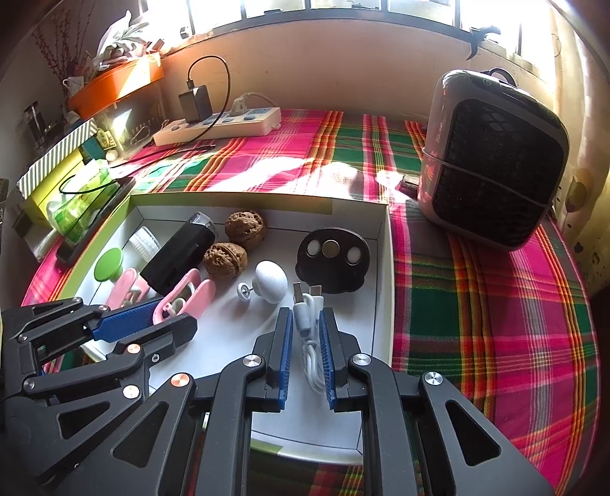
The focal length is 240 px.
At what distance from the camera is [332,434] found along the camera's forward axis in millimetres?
94

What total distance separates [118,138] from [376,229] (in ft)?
1.86

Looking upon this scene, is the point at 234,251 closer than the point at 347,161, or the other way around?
the point at 234,251

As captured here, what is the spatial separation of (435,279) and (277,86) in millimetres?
460

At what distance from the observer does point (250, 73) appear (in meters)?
0.38

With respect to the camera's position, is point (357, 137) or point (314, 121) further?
point (314, 121)

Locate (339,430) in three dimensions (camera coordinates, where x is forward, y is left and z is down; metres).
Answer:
(0.095, -0.019, 0.090)

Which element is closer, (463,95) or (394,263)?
(463,95)

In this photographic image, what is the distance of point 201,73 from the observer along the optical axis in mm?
380

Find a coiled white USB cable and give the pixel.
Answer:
[311, 327]

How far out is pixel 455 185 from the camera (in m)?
0.14

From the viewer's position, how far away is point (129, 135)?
38.1cm

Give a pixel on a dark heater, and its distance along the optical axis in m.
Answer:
(492, 163), 0.109 m

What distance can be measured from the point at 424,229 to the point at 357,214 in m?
0.07

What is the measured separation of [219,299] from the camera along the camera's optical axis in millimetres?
149

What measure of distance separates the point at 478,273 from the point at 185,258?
0.22m

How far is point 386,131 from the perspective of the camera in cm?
31.4

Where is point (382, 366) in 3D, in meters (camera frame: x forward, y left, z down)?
(0.074, -0.029, 0.040)

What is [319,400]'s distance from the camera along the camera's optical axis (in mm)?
107
